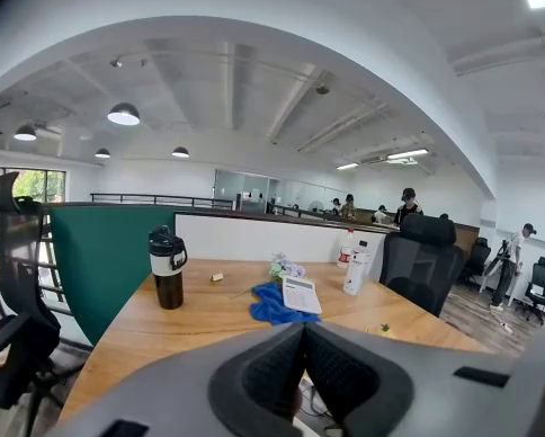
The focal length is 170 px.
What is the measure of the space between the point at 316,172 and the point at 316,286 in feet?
19.23

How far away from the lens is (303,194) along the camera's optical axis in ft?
19.81

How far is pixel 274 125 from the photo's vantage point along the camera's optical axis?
4.95 metres

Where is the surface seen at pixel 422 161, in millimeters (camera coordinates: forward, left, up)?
(3591, -4104, 1750)

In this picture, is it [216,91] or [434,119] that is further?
[216,91]

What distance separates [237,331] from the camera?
1.181 ft

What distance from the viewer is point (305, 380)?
0.22m

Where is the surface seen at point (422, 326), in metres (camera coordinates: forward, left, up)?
(0.355, -0.487, -0.346)

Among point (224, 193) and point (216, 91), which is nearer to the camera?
point (216, 91)

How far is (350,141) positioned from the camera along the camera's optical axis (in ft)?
14.93

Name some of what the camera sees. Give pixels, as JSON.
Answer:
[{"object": "green partition", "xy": [109, 264]}]

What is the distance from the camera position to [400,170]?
439.7cm

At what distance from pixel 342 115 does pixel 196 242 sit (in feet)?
14.40

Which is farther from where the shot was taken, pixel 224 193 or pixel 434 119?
pixel 224 193

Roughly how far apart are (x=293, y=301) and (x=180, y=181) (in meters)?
6.17

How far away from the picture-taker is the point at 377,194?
5.01 metres

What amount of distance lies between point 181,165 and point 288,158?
3675 mm

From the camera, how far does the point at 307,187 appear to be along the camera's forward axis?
237.30 inches
